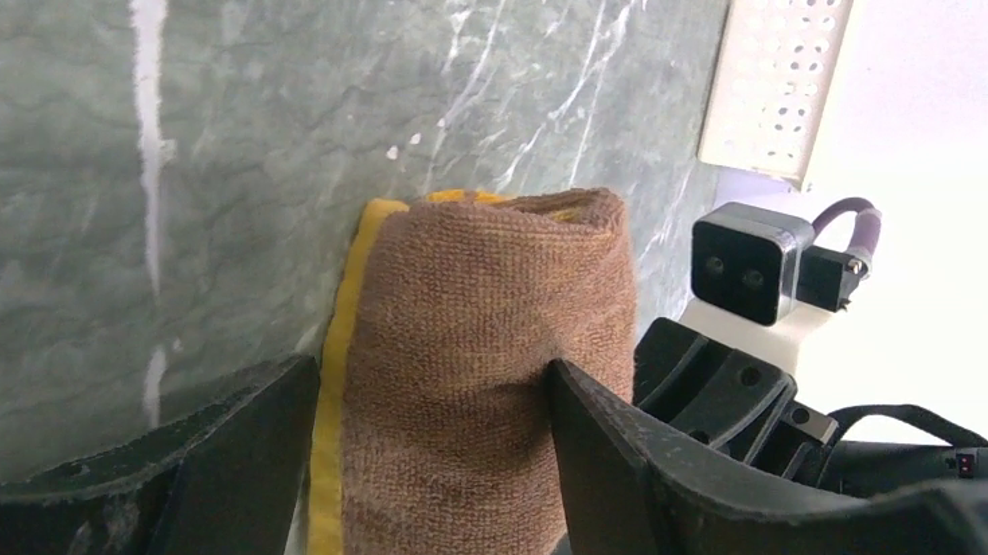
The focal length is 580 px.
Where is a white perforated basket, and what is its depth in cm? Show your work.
Pixel: (789, 10)
Edges: (721, 52), (831, 81)
Size in pixels = √((831 − 721)² + (81 − 52)²) = 114 px
True size ≈ 7.9 cm
Distance = focal length × true size ÷ size in pixels = 580 × 7.9 ÷ 114 = 40.2 cm
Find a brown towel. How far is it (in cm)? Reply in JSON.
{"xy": [496, 290], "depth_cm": 13.2}
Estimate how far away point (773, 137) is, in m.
0.429
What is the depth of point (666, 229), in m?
0.448
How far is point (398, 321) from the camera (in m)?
0.137
